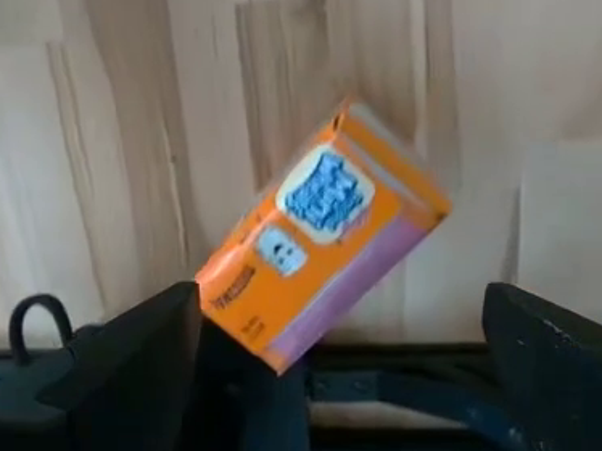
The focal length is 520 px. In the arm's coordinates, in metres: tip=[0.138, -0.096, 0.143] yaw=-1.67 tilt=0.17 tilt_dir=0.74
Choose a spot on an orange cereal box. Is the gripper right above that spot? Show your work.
Orange cereal box: at (338, 219)
Going straight down, the gripper lands at: (354, 258)
Error right in the picture ≈ -0.004 m
Error up in the picture ≈ 0.011 m
Picture right, in the arm's axes = (cos(yaw), sin(yaw)) = (cos(-1.67), sin(-1.67)) = (-0.099, -0.995)
Picture up, in the arm's axes = (-sin(yaw), cos(yaw)) = (0.995, -0.099)
Move = error right × picture right + error up × picture up = -0.004 × (-0.099, -0.995) + 0.011 × (0.995, -0.099) = (0.011, 0.003) m
New position = tip + move = (0.138, -0.096) + (0.011, 0.003) = (0.149, -0.093) m
Length of the move = √(0.011² + 0.003²) = 0.011 m
Lined up (within 0.02 m)? 0.011 < 0.02, so yes
